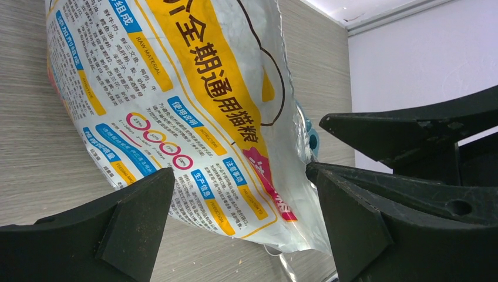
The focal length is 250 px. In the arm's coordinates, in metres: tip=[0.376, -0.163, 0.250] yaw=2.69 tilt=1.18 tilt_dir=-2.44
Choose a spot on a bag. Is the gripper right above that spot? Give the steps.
Bag: pixel (170, 74)
Where the gripper would land: (114, 174)
Offset right in the image ≈ -0.030 m (measured parallel to the ground, though from here the point appears right of the landing spot)
Offset up in the image ≈ 0.062 m
Image right, in the arm's axes = (cos(yaw), sin(yaw)) = (cos(2.69), sin(2.69)) = (-0.900, 0.436)
Image up, in the arm's axes = (-sin(yaw), cos(yaw)) = (-0.436, -0.900)
Move = offset right × image right + offset up × image up = -0.030 × (-0.900, 0.436) + 0.062 × (-0.436, -0.900) = (0.000, -0.069) m
New position = tip + move = (0.376, -0.163) + (0.000, -0.069) = (0.376, -0.232) m
Length of the move = √(0.000² + (-0.069)²) = 0.069 m
Lined up (within 0.02 m)? 0.069 ≥ 0.02, so no
